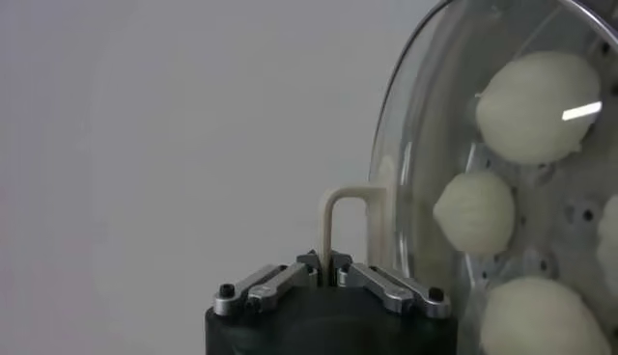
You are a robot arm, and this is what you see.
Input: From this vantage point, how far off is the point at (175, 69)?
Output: around 492 millimetres
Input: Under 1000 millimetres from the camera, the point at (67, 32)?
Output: yes
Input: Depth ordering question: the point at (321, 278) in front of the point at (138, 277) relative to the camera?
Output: yes
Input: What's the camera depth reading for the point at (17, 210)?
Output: around 466 millimetres
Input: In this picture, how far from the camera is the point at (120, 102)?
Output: around 485 millimetres
